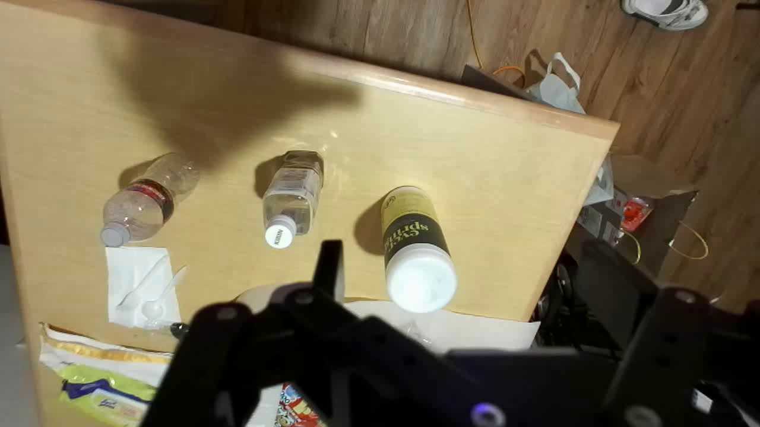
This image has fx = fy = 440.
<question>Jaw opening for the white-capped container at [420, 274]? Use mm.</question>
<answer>79 millimetres, roughly.</answer>
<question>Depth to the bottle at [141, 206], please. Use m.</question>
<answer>That's 0.526 metres.</answer>
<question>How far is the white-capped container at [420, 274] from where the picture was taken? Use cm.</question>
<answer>Its depth is about 51.2 centimetres.</answer>
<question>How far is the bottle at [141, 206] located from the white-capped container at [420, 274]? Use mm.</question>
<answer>My estimate is 346 millimetres.</answer>
